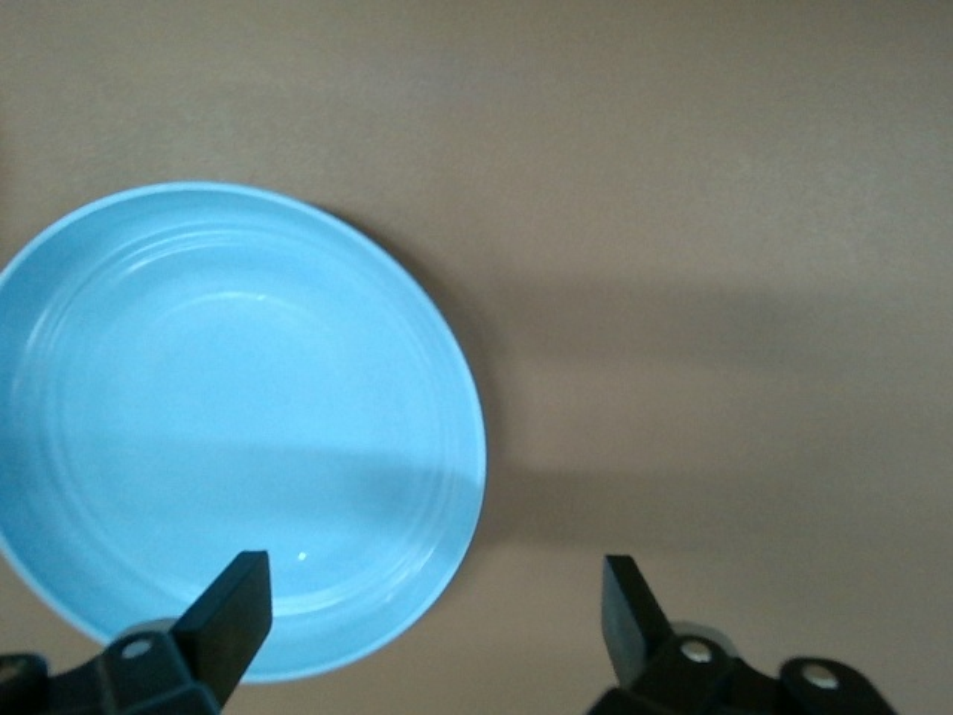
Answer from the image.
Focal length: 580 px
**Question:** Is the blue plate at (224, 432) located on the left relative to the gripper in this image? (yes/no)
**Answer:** yes

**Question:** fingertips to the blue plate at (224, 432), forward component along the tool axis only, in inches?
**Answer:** ~2.8 inches

